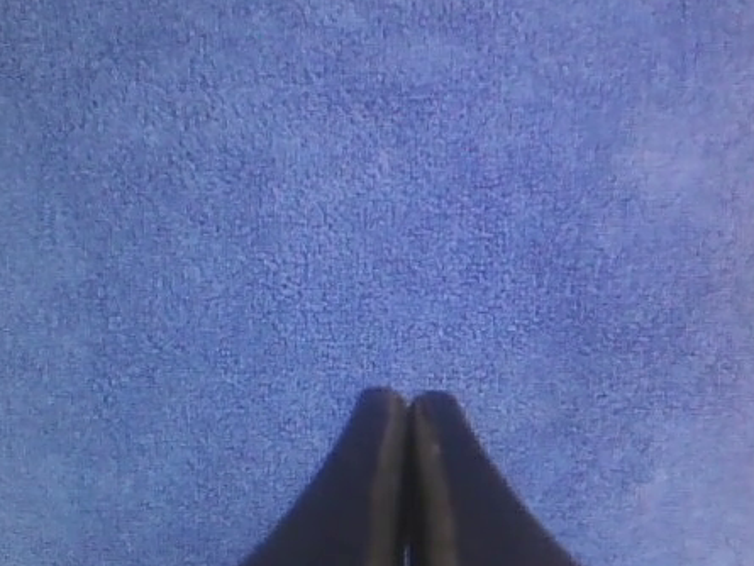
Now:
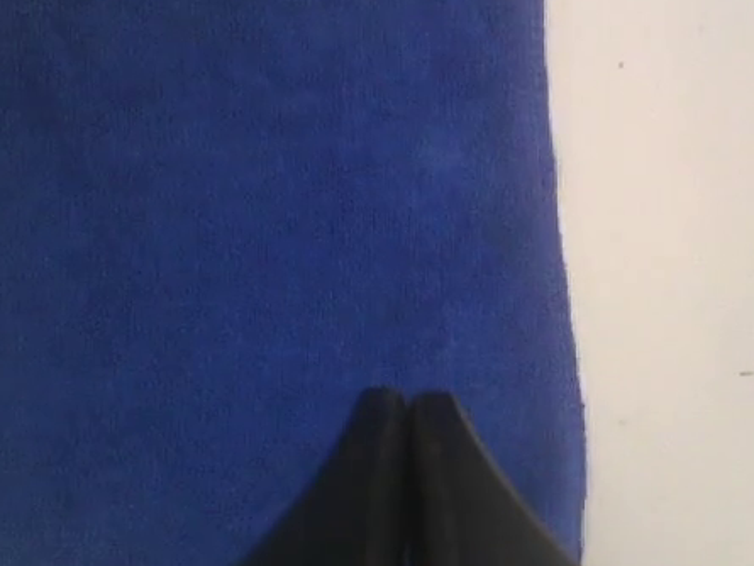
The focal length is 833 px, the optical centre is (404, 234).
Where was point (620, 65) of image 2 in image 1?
out of view
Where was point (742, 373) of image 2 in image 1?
out of view
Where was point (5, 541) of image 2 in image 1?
out of view
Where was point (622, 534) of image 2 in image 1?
out of view
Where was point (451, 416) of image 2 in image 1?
on the gripper
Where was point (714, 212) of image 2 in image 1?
out of view
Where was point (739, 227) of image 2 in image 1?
out of view
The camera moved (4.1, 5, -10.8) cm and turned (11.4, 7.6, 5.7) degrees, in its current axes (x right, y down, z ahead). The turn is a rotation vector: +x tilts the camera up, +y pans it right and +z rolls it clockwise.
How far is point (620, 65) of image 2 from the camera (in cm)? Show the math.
In image 1: out of view, so can't triangulate
Estimated depth ≈ 26.6 cm
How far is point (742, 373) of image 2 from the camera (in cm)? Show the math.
In image 1: out of view, so can't triangulate
Estimated depth ≈ 26.7 cm
